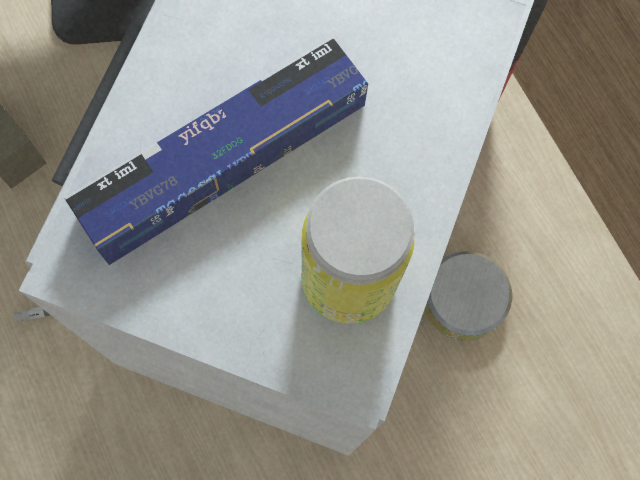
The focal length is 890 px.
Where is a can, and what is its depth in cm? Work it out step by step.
Pixel: (469, 296)
Endpoints: (456, 338), (485, 256)
Span in pixels = √((485 − 456)² + (338 − 256)²) = 87 px
Physical span ≈ 8.6 cm
Distance = focal length × physical span ÷ span in pixels = 890 × 8.6 ÷ 87 = 88.0 cm
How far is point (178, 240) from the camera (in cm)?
58.6
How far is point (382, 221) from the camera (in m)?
0.473
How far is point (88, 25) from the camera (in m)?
0.969
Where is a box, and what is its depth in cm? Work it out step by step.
Pixel: (218, 150)
Endpoints: (86, 232), (353, 65)
Span in pixels = √((353 − 86)² + (232 − 65)²) = 315 px
Physical span ≈ 20.3 cm
Distance = focal length × physical span ÷ span in pixels = 890 × 20.3 ÷ 315 = 57.4 cm
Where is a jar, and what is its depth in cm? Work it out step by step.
Pixel: (355, 249)
Endpoints: (301, 250), (412, 250)
Span in pixels = 412 − 301 = 111 px
Physical span ≈ 6.1 cm
Distance = focal length × physical span ÷ span in pixels = 890 × 6.1 ÷ 111 = 48.9 cm
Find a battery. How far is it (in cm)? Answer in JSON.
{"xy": [30, 314], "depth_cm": 87.6}
